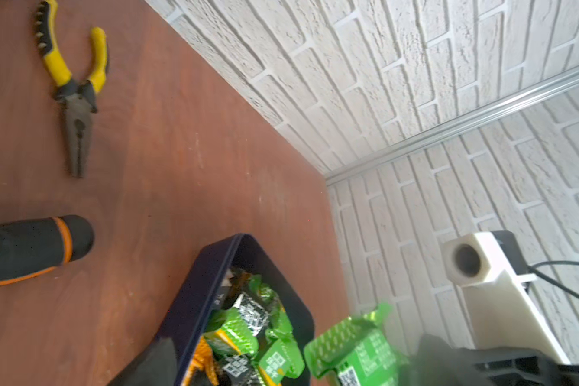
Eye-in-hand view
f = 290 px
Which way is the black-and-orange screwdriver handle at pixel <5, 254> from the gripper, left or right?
left
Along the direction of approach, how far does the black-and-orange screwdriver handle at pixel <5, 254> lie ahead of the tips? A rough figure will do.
7 cm
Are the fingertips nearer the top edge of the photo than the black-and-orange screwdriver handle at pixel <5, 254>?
no
